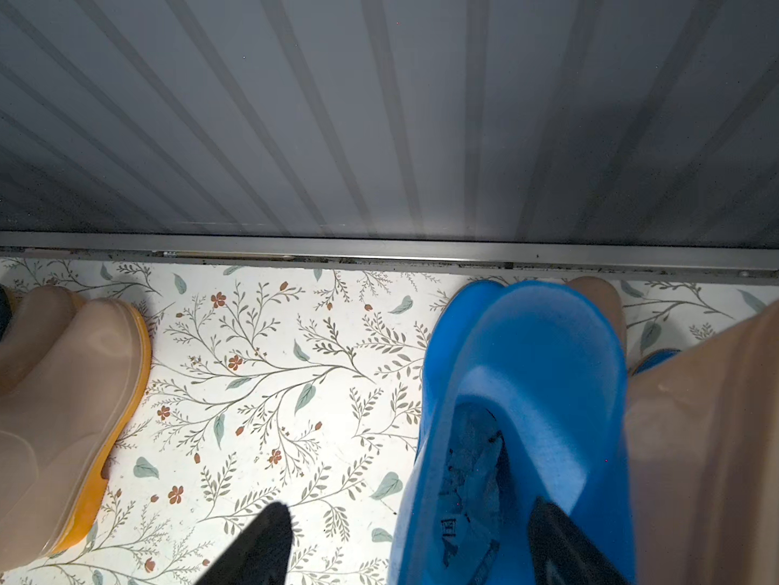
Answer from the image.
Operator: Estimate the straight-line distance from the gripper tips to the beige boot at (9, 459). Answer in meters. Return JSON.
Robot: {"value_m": 0.395}
